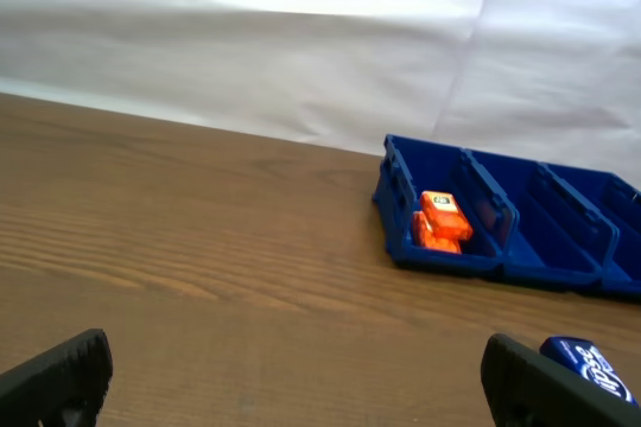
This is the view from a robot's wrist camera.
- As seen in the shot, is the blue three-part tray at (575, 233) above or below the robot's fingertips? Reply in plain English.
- In the shot, the blue three-part tray at (575, 233) is above the robot's fingertips.
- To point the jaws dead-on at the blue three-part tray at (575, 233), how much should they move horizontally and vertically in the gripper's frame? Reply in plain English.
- The sideways and vertical offset from the gripper's axis to the blue three-part tray at (575, 233) is 27.9 centimetres right and 12.0 centimetres down.
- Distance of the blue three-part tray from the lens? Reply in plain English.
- The blue three-part tray has a depth from the camera of 39.6 centimetres.
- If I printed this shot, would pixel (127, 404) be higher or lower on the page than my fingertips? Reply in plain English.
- In the shot, pixel (127, 404) appears lower than the fingertips.
